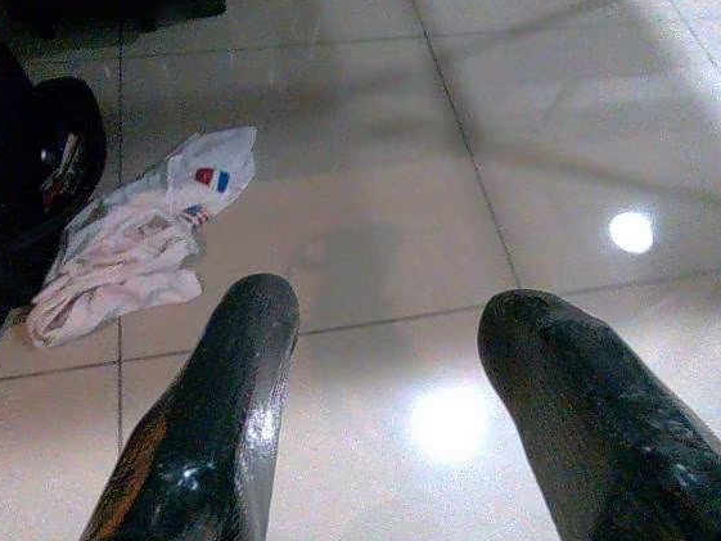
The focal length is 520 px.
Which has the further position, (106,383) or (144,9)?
(144,9)

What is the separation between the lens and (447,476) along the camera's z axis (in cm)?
66.6

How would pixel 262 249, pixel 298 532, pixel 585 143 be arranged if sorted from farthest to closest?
pixel 585 143, pixel 262 249, pixel 298 532

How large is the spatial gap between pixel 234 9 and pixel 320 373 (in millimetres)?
731

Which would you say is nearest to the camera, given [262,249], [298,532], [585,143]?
[298,532]

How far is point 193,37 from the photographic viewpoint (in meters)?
0.96

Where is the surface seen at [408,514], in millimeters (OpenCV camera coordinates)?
(59, 303, 642)

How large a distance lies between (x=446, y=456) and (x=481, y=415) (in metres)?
0.07

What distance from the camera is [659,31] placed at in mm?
1084

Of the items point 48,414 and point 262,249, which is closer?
point 48,414

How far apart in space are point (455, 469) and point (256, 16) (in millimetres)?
878

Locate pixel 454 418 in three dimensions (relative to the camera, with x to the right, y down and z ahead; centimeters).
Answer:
(12.6, 19.9, 69.9)

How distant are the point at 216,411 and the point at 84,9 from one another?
1109 millimetres

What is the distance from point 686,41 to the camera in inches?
42.39

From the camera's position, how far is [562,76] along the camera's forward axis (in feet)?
3.27

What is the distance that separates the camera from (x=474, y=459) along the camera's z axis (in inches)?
26.66

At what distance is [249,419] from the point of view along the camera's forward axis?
0.208 feet

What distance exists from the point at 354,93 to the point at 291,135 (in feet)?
0.48

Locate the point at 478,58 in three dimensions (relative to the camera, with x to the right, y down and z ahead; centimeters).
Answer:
(22.5, -40.3, 100.1)

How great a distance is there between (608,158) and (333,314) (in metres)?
0.57

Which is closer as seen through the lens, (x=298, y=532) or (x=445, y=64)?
(x=298, y=532)

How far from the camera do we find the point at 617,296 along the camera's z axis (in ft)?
2.67

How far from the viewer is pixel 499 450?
685 millimetres
